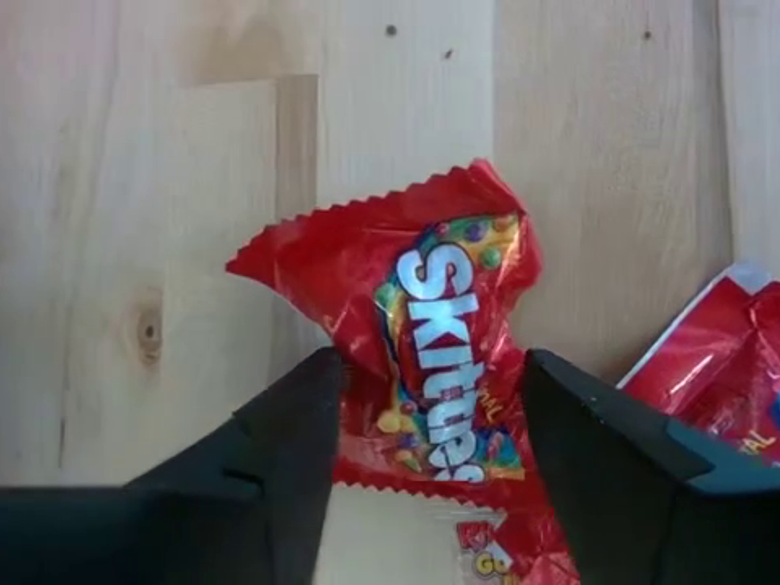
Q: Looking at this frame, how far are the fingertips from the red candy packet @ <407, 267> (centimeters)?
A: about 2.6 cm
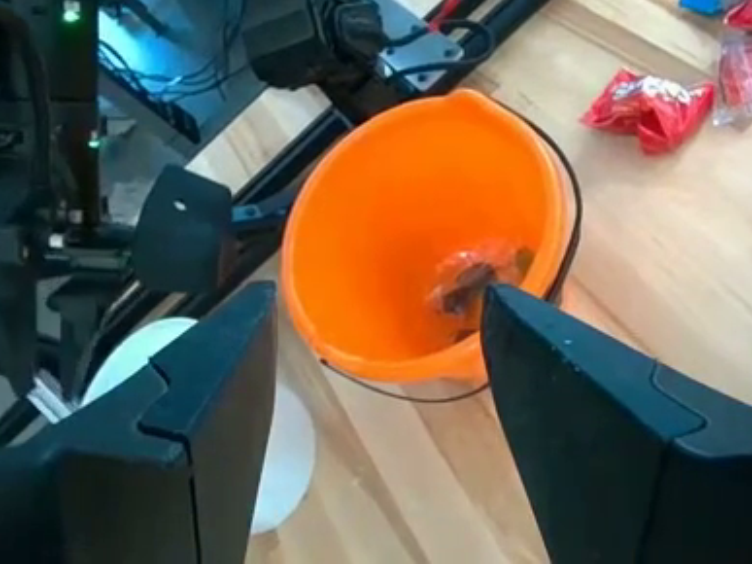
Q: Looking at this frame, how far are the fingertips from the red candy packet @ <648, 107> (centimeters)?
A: about 37.2 cm
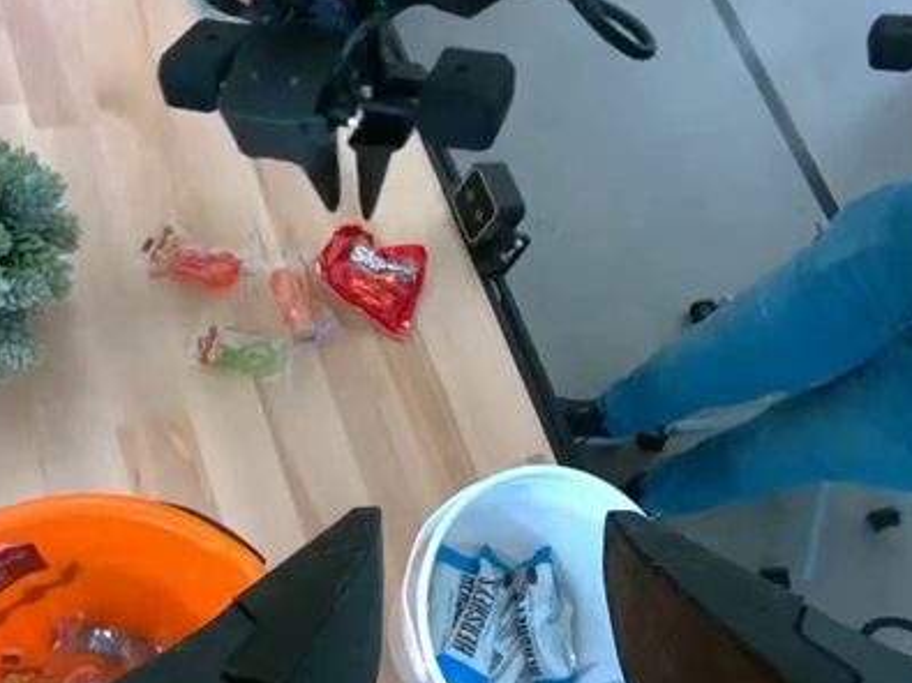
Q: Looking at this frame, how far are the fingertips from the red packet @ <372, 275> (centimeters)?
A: about 42.1 cm
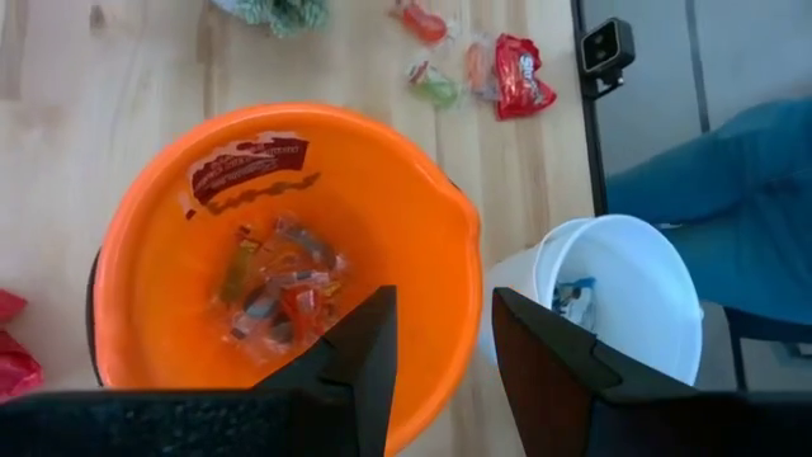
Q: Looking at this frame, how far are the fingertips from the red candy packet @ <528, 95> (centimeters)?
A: about 35.1 cm
